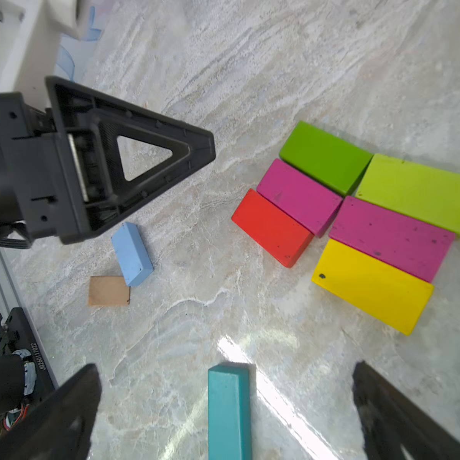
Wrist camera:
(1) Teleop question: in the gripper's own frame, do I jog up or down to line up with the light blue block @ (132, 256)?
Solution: down
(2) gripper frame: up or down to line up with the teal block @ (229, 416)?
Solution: down
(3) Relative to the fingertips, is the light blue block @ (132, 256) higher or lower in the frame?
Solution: higher
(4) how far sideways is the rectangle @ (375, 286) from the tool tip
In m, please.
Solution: 0.086 to the right
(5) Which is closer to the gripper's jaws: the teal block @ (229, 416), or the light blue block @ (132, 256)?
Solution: teal block
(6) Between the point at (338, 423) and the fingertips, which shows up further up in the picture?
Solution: the fingertips
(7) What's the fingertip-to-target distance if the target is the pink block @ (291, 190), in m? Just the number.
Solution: 0.131
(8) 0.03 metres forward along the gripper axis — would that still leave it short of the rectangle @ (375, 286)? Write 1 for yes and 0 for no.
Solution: 1
